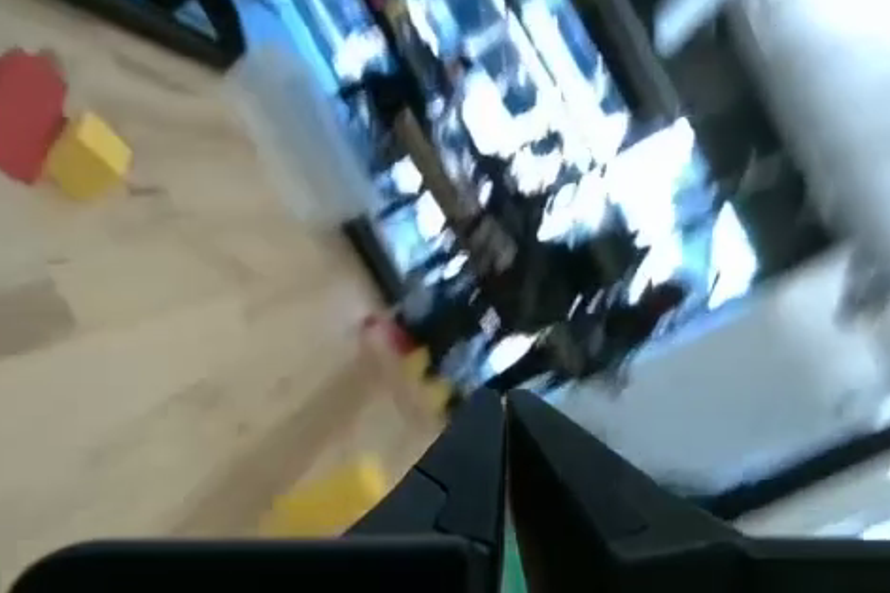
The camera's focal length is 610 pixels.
The real width of the yellow cube at pixel (89, 157) is roughly 4.0 cm.
The Euclidean distance from the red block at pixel (21, 87) to the yellow cube at pixel (89, 157) measures 4.2 cm.
